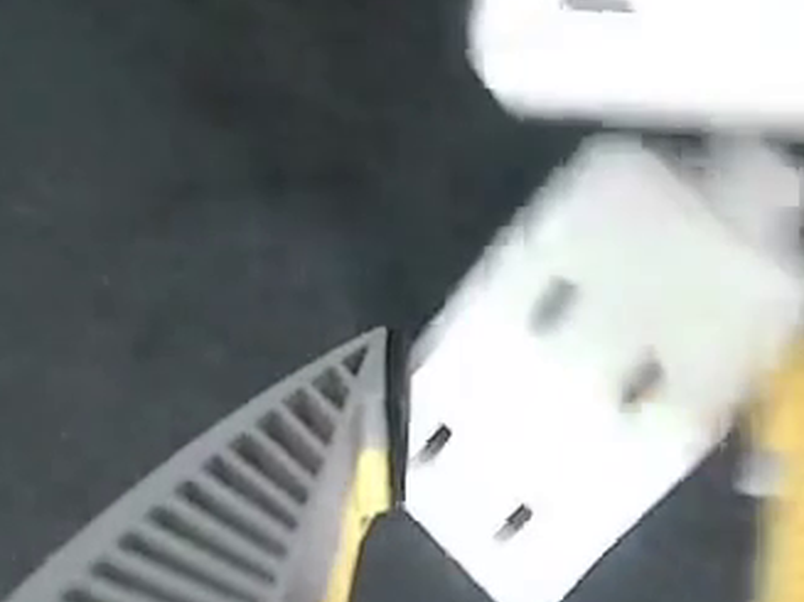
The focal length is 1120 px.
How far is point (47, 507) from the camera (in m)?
0.16
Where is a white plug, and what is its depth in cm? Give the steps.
Pixel: (613, 330)
Edges: (432, 534), (774, 155)
Size in the image = sqrt((774 - 432)**2 + (534 - 155)**2) = 510 px
Physical size ~ 5.8 cm
Depth = focal length * physical size / size in the image = 1120 * 5.8 / 510 = 12.7 cm
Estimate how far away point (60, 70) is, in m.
0.14
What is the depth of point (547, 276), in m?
0.12
